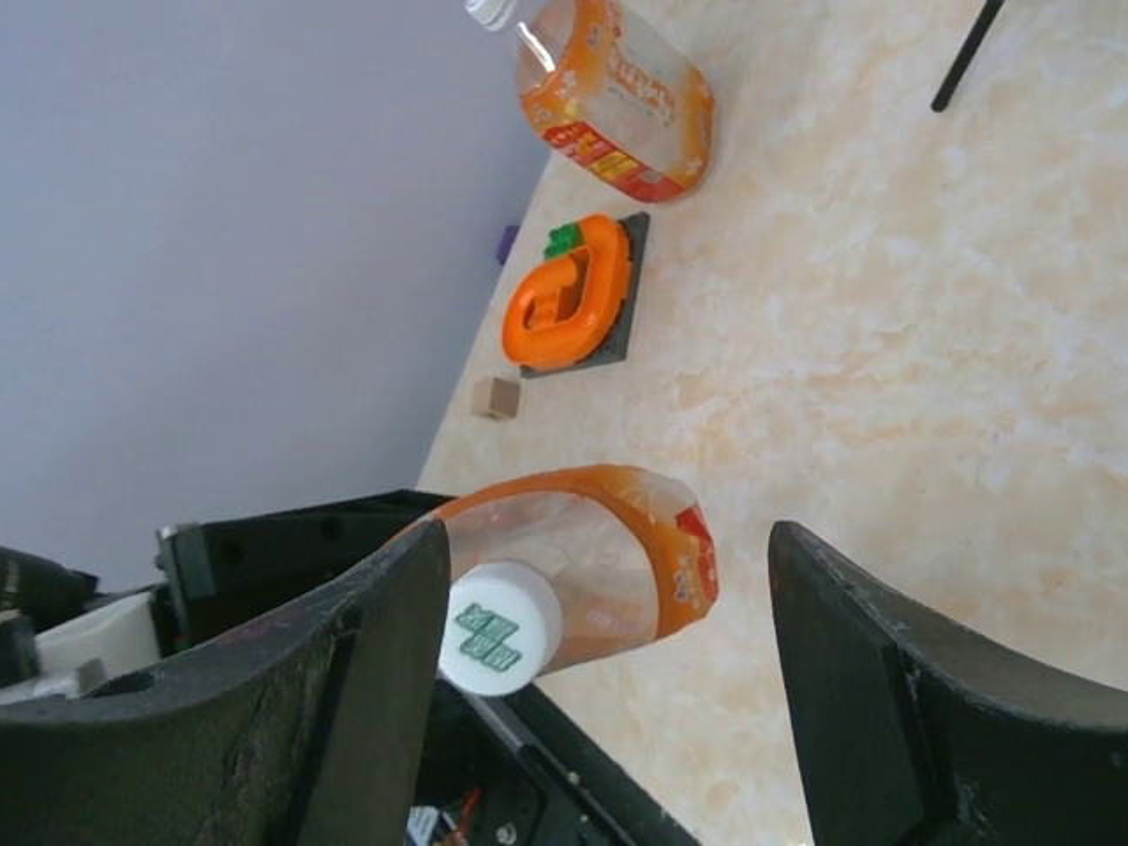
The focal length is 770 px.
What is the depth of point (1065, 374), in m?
0.357
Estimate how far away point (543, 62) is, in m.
0.495
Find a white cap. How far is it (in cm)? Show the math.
Pixel: (501, 635)
Opposite edges: (493, 695), (514, 561)
Size in the image = √((514 - 493)² + (695 - 561)²) = 136 px
Physical size ≈ 3.2 cm
Depth = focal length · physical size / size in the image = 770 · 3.2 / 136 = 18.1 cm
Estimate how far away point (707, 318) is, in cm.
54.3
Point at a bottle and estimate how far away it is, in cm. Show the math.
Pixel: (580, 545)
Opposite edges: (529, 476), (594, 659)
Size in the image = √((594 - 529)² + (659 - 476)²) = 194 px
Physical size ≈ 6.1 cm
Depth = focal length · physical size / size in the image = 770 · 6.1 / 194 = 24.2 cm
